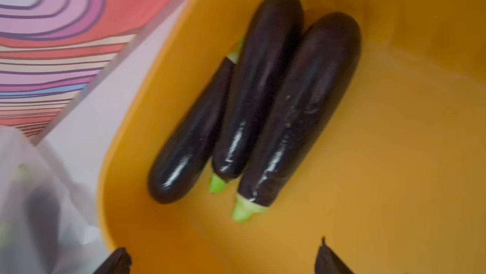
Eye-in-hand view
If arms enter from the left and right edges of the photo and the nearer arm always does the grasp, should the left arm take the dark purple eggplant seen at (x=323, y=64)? no
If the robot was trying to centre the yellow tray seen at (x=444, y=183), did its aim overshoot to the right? no
